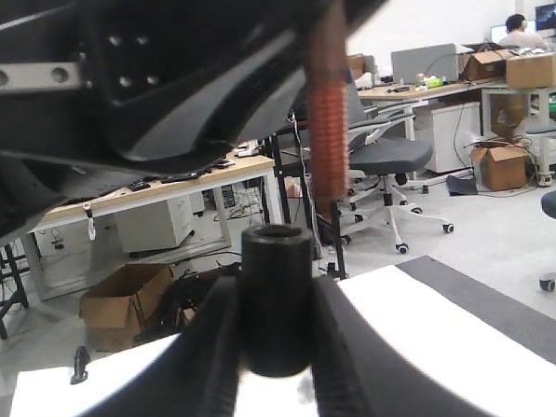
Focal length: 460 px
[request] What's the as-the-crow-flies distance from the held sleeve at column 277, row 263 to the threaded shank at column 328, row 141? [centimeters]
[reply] 3.0
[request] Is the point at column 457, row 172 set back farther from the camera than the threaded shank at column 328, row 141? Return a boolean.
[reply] True
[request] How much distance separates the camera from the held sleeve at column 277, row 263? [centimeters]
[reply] 10.6
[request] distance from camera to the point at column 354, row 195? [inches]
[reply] 126.5
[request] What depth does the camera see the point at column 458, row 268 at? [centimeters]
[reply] 223.7
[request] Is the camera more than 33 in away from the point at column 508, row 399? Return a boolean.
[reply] False
